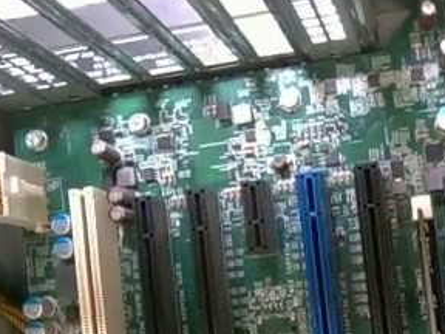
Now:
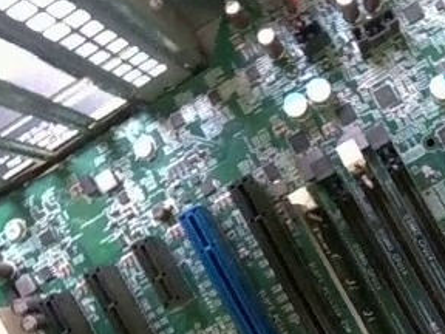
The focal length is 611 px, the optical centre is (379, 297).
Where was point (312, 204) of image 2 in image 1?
[430, 214]
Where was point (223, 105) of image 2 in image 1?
[377, 91]
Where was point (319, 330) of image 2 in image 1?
[384, 330]
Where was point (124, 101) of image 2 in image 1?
[292, 50]
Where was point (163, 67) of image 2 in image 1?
[343, 35]
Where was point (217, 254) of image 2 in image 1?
[318, 222]
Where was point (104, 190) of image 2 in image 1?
[235, 122]
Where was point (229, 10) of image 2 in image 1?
[425, 9]
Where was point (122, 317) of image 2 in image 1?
[206, 243]
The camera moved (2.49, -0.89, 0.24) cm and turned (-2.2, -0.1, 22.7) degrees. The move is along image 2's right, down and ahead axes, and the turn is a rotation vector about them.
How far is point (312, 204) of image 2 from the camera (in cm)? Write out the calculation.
In image 1: (430, 214)
Lens distortion: small
Corrected for the turn = (430, 214) rotated by (2.2, 0.1, -22.7) degrees = (391, 177)
Parallax in x = 391 − 312 = 79 px
Pixels from centre = 391 − 379 = 12 px
Depth = (focal length × move right − pixels from centre × move ahead) ÷ parallax = (611 × 2.49 − 12 × 0.24) ÷ 79 = (1521.39 − 2.88) ÷ 79 = 1518.51 ÷ 79 = 19.2 cm
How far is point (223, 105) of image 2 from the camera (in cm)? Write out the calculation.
In image 1: (377, 91)
Lens distortion: small
Corrected for the turn = (377, 91) rotated by (2.2, 0.1, -22.7) degrees = (293, 82)
Parallax in x = 293 − 223 = 70 px
Pixels from centre = 293 − 379 = -86 px
Depth = (focal length × move right − pixels from centre × move ahead) ÷ parallax = (611 × 2.49 − (-86) × 0.24) ÷ 70 = (1521.39 − (-20.64)) ÷ 70 = 1542.03 ÷ 70 = 22.0 cm
